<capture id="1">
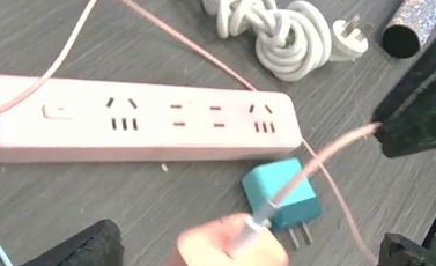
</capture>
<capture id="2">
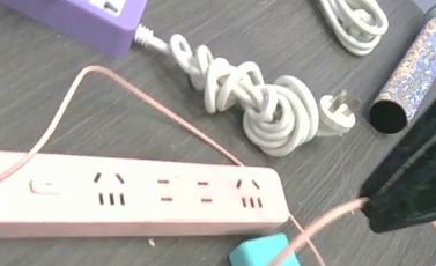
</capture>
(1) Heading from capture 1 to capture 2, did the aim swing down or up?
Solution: up
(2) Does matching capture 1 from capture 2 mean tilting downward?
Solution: yes
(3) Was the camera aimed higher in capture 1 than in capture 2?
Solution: no
